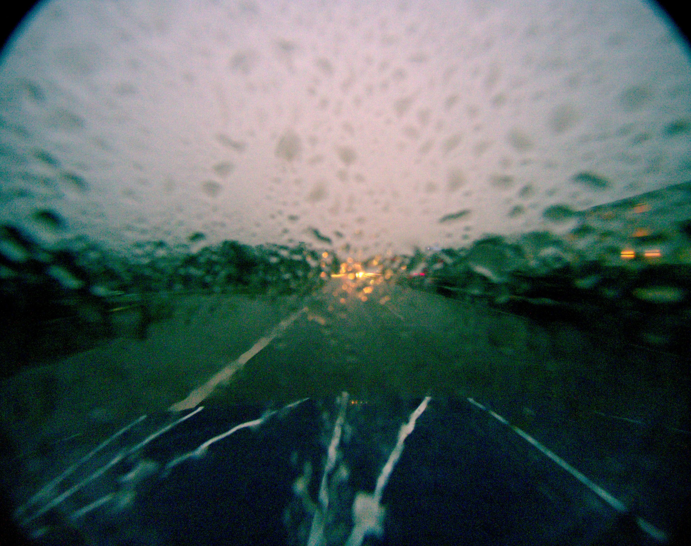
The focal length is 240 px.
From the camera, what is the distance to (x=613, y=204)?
3223 cm

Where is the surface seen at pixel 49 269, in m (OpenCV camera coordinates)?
(-20.10, -0.39, 16.44)

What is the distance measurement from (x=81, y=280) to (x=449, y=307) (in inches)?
3568

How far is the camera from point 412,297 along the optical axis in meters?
15.1

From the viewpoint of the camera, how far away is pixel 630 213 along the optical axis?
31.0 meters

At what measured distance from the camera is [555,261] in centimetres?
4221

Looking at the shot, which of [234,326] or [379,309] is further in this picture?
[379,309]

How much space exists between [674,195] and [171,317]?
48339 millimetres

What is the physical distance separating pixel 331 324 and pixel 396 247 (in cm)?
515

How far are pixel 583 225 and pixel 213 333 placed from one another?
166 ft

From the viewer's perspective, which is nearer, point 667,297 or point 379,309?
point 667,297

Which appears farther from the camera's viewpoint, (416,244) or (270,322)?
(270,322)

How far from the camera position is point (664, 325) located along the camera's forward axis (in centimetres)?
488

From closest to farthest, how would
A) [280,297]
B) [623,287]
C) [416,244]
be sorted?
[416,244] → [623,287] → [280,297]

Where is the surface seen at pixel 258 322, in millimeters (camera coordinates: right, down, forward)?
(-3328, 1743, 9105)

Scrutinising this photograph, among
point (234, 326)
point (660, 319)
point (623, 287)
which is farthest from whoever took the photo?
point (234, 326)

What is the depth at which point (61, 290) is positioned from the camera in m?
16.5

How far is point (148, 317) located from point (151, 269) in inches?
147

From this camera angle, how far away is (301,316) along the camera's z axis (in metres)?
9.93

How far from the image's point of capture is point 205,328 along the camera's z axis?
8567mm

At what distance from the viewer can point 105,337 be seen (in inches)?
306

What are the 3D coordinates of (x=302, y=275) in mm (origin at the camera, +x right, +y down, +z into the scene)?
(-14563, 22, 79677)

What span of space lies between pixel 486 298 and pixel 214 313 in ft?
47.2
